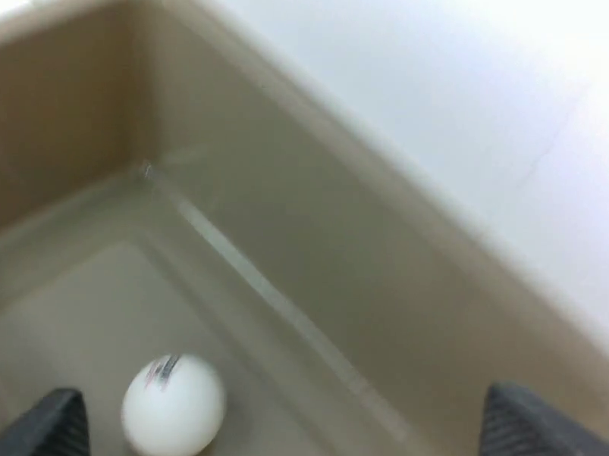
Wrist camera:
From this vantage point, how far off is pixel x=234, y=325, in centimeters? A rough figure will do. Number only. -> 33
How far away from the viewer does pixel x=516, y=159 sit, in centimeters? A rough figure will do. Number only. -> 24
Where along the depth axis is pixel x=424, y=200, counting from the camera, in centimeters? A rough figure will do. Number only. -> 27
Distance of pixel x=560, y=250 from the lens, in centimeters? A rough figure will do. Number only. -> 24
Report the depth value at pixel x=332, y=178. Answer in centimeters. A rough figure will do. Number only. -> 27
